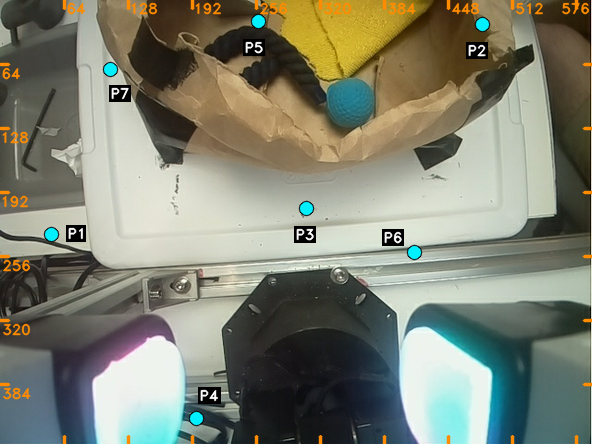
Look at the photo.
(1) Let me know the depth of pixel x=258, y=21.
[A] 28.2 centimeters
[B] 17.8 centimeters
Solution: A
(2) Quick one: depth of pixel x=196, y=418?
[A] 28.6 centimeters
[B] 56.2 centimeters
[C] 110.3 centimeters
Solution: A
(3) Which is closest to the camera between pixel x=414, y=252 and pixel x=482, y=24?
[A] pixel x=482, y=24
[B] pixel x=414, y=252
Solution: A
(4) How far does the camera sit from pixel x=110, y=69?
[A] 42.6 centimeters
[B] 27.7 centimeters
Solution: B
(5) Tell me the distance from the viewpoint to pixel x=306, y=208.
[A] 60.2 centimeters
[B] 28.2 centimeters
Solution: B
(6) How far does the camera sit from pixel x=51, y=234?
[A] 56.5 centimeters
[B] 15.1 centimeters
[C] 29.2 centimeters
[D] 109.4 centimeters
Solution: C
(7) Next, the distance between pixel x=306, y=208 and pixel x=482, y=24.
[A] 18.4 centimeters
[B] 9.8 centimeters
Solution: A
